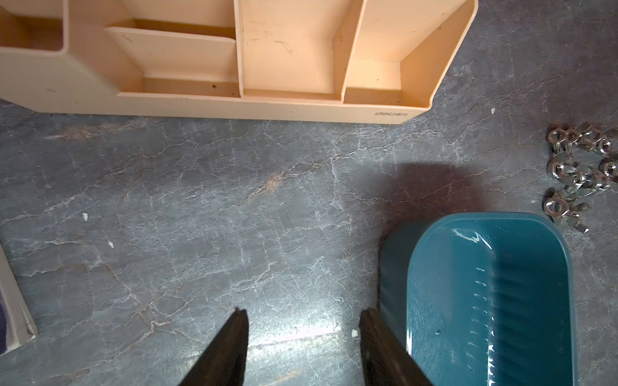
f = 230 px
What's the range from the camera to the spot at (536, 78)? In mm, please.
297
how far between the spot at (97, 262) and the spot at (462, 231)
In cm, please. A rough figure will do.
35
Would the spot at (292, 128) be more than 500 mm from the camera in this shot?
No
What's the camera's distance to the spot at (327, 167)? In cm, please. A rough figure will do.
23
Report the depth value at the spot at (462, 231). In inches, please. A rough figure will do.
10
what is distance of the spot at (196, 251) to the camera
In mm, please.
206
